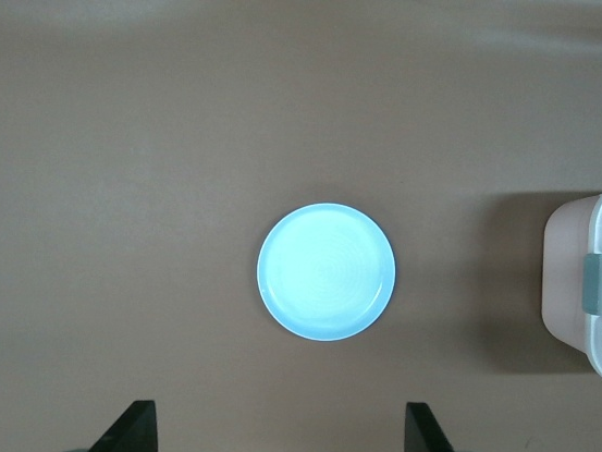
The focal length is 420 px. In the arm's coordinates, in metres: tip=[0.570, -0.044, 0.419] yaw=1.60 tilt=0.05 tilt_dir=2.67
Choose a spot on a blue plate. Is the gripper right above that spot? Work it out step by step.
Blue plate: at (327, 266)
Spot straight below the gripper: (292, 298)
Offset right in the picture ≈ 0.047 m
Offset up in the picture ≈ 0.044 m
Picture right, in the arm's axes = (cos(yaw), sin(yaw)) = (cos(1.60), sin(1.60)) = (-0.029, 1.000)
Picture up, in the arm's axes = (-sin(yaw), cos(yaw)) = (-1.000, -0.029)
Move = offset right · picture right + offset up · picture up = 0.047 · (-0.029, 1.000) + 0.044 · (-1.000, -0.029) = (-0.045, 0.046) m
Goal = tip + move = (0.570, -0.044) + (-0.045, 0.046) = (0.525, 0.002) m
Length of the move = √((-0.045)² + 0.046²) = 0.064 m
Lined up (within 0.02 m)? 0.064 ≥ 0.02, so no
